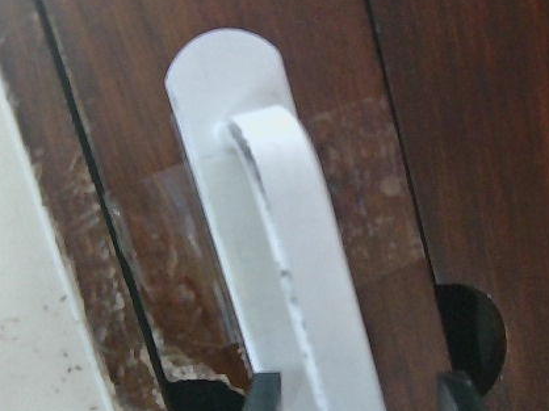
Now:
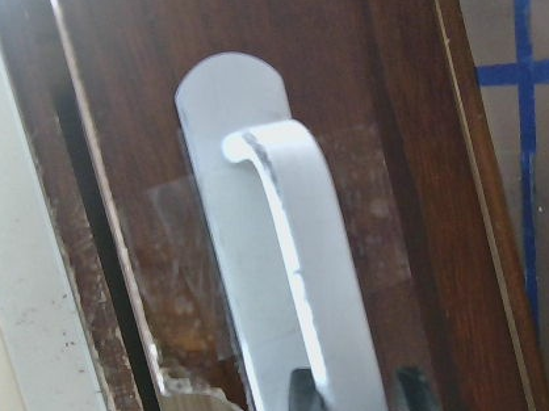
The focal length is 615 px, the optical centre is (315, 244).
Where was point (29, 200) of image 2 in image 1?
[0, 150]
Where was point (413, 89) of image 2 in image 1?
out of view
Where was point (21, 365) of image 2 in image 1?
[2, 403]
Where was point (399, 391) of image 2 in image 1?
on the gripper
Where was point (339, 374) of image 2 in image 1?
moved
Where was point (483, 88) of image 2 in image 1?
out of view
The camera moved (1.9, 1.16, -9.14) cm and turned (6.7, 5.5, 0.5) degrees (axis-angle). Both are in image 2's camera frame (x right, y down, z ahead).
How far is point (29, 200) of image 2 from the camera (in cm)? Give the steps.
Same point in image 1: (0, 150)
Lens distortion: small
Corrected for the turn = (0, 150) rotated by (-6.7, -5.5, -0.5) degrees = (-75, 223)
Disparity in x = -75 - 29 = -104 px
Pixels from centre = -75 - 315 = -390 px
Depth = (focal length · move right - pixels from centre · move ahead) / disparity = (615 · 1.9 - (-390) · (-9.14)) / (-104) = (1168.5 - 3564.6) / (-104) = -2396.1 / (-104) = 23.0 cm
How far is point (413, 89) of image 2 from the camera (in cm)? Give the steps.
Same point in image 1: out of view, so can't triangulate
Depth by eye ≈ 29.0 cm
